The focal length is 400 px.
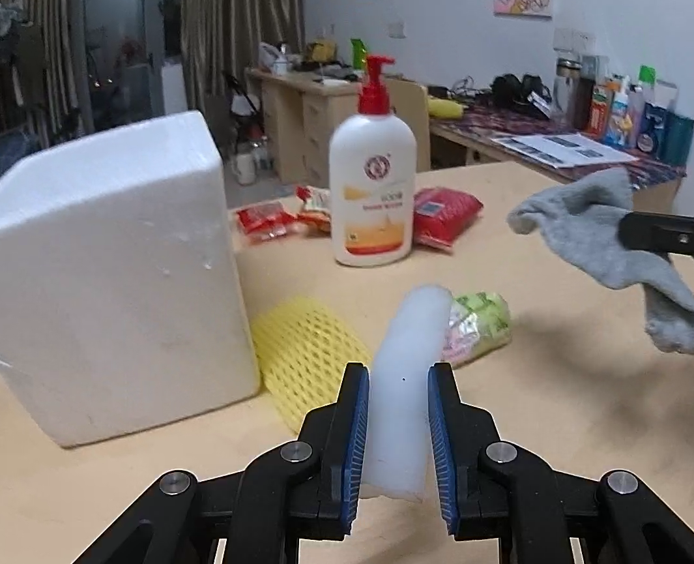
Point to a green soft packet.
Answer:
(477, 326)

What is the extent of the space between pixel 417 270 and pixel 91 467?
334 mm

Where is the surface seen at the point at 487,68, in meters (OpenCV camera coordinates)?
(0.559, -0.884, 1.413)

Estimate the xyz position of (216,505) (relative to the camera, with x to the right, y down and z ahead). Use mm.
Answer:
(-28, 45, 70)

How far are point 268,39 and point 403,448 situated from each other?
3.756 metres

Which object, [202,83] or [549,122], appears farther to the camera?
[202,83]

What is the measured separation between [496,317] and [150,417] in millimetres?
257

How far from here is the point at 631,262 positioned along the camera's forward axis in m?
0.167

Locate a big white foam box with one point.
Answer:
(100, 274)

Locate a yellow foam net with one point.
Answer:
[309, 346]

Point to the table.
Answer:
[589,404]

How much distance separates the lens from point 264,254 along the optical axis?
427 millimetres

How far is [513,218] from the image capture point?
214 mm

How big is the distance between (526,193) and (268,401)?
0.493m

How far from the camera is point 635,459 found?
0.194 metres

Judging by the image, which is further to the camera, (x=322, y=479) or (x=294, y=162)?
(x=294, y=162)

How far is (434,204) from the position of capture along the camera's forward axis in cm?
43.2

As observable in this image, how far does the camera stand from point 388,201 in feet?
1.184

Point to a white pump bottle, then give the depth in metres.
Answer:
(372, 189), 0.350 metres

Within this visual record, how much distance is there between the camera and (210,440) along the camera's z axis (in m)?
0.237

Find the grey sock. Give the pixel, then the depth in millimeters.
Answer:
(601, 235), 183 millimeters

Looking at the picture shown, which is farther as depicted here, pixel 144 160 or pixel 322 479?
pixel 144 160

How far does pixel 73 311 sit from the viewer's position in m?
0.178
